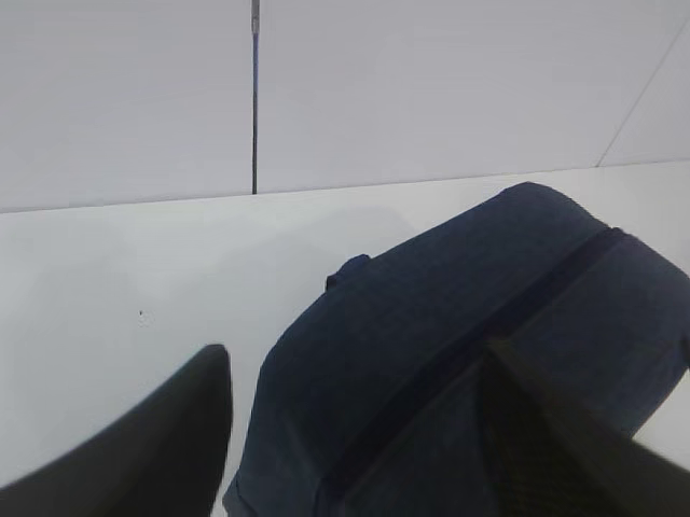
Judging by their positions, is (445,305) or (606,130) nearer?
(445,305)

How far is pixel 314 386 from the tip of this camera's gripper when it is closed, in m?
0.06

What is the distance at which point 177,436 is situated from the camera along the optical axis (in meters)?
0.09

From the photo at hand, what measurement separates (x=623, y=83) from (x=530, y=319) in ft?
1.43

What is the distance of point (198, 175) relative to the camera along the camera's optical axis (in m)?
0.47

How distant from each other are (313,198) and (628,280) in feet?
1.12

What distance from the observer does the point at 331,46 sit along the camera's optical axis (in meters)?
0.41

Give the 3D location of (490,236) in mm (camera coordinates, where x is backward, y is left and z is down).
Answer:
(-227, -62, -2)

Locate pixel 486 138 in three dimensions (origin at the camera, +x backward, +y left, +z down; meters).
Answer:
(-0.542, -0.144, -0.105)

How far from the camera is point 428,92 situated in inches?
18.53

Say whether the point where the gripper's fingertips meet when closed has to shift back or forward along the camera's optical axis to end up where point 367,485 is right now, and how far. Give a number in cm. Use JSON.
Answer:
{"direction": "forward", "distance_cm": 4.8}

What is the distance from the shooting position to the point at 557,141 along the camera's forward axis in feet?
1.90

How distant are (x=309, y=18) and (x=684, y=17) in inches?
13.93

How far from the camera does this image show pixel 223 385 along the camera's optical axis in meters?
0.11

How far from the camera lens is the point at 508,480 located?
0.10m

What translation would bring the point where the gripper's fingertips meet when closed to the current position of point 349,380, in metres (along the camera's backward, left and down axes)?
(-0.059, 0.001, 0.012)

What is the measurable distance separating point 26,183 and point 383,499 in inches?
15.81

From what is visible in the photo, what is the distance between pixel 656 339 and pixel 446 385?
0.310 ft

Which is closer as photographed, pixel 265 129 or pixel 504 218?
pixel 504 218

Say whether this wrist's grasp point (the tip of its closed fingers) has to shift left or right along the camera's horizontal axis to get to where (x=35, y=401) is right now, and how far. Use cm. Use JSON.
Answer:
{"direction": "left", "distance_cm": 20.5}

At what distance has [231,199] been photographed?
19.87 inches

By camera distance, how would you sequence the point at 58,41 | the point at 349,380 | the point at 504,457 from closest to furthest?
the point at 504,457 → the point at 349,380 → the point at 58,41

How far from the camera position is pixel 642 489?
2.61 inches

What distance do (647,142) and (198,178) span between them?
508mm

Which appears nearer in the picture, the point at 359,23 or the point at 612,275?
the point at 612,275

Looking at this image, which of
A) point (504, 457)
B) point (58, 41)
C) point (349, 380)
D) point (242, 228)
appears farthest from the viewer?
point (242, 228)

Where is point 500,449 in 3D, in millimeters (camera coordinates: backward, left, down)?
(-105, -31, 41)
